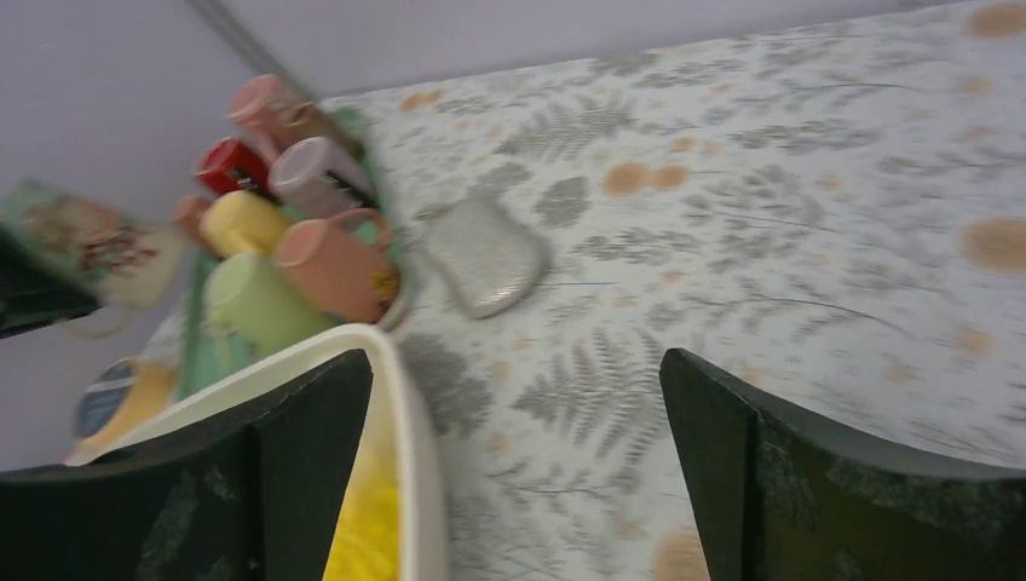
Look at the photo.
- If someone accidentally deleted half the image and the light green mug at (258, 308) survived, which half went, left or right?
- right
- If you stood where the camera is, facing the same way, which way, left or right, would you turn your head to look straight at the light green mug at (258, 308)?
- left
